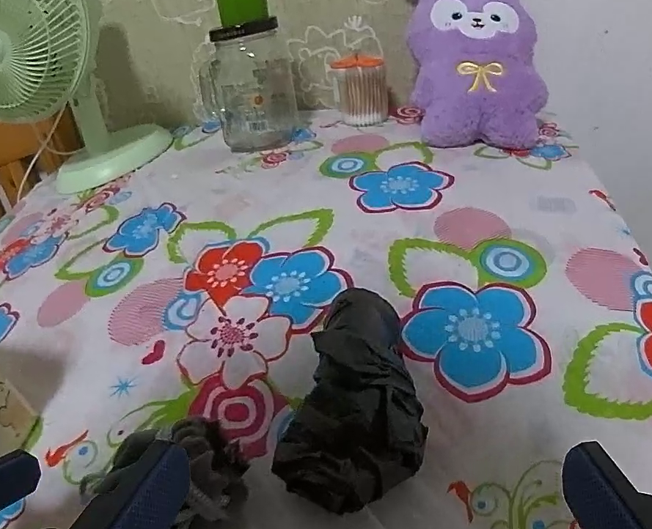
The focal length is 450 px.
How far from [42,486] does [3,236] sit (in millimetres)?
401

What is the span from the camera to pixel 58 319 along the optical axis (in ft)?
0.952

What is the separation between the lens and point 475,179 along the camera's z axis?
0.363m

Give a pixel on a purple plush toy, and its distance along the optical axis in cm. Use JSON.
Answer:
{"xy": [477, 64], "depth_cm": 38.9}

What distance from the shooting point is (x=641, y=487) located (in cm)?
13.4

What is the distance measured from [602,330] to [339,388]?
5.93 inches

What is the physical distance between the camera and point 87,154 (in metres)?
0.552

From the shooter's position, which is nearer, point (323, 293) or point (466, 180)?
point (323, 293)

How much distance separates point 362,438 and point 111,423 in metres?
0.140

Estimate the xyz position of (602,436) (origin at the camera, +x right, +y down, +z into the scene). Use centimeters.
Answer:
(11.9, 7.2, 15.9)

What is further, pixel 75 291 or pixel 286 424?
pixel 75 291

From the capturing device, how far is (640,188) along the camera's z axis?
53.3 cm

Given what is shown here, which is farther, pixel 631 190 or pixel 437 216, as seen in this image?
pixel 631 190

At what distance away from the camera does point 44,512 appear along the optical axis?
0.165 metres

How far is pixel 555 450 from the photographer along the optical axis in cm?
15.9

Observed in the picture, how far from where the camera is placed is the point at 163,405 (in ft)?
0.699

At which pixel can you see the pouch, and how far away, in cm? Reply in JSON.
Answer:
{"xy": [202, 459], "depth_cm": 14.5}

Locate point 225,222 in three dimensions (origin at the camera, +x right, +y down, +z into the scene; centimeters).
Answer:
(-8.1, -3.5, 35.7)

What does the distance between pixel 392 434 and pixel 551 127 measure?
0.439m
